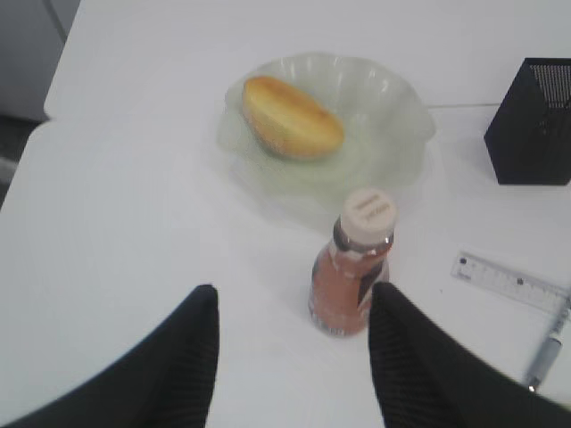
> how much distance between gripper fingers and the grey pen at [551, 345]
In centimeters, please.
33.7
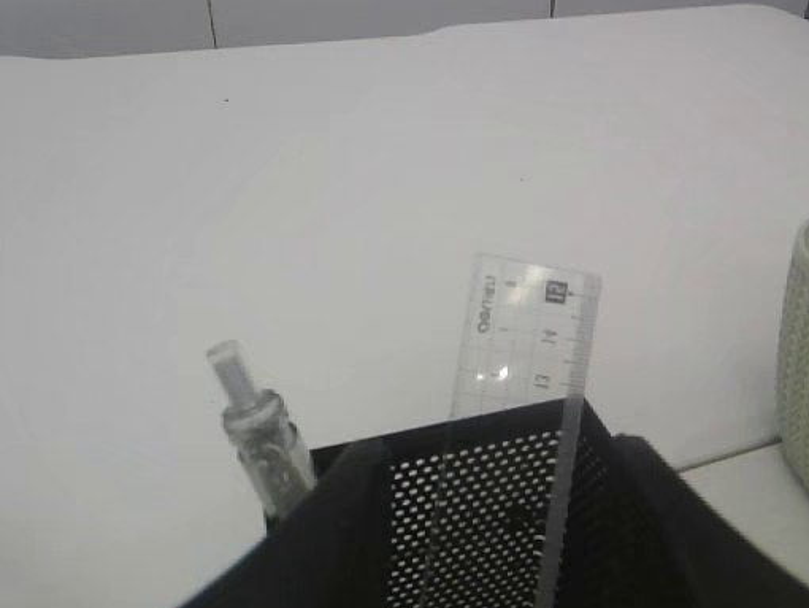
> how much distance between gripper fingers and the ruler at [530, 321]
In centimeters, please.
5.3
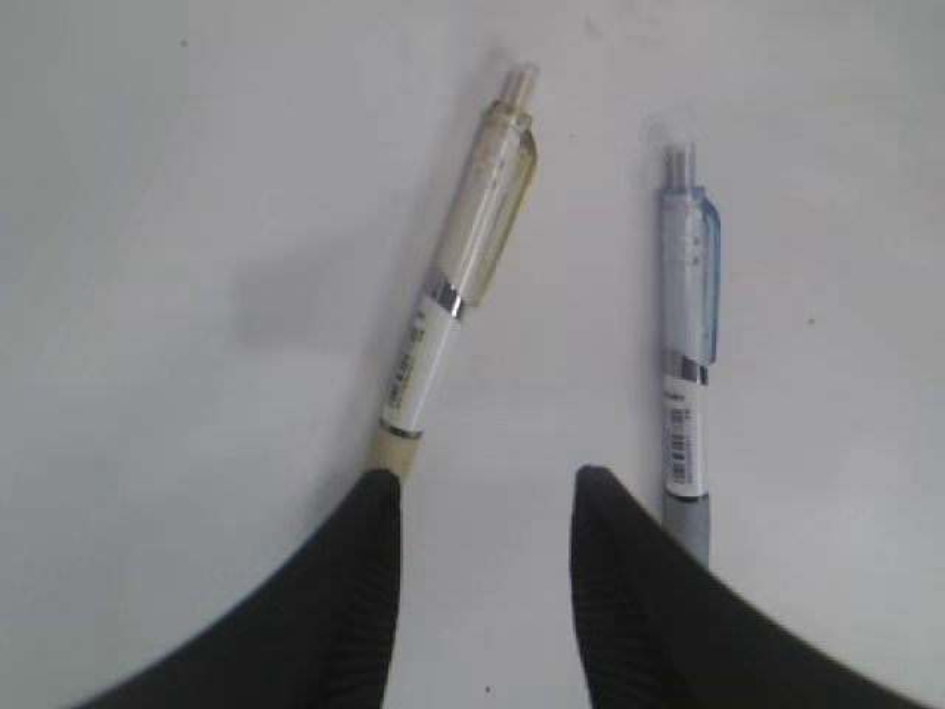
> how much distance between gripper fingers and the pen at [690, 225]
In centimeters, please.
10.2
